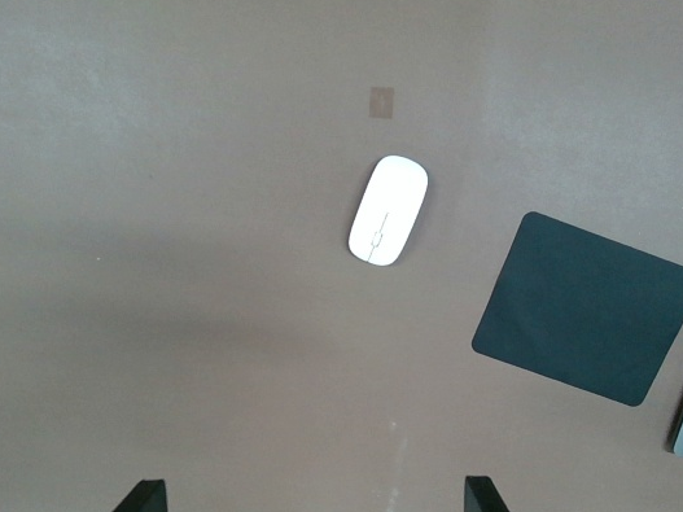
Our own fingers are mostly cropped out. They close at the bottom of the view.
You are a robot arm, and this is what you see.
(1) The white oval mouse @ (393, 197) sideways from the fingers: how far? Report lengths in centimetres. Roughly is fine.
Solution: Should be 5 cm to the right.
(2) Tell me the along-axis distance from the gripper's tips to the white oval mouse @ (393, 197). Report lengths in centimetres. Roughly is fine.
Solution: 36 cm in the pointing direction.
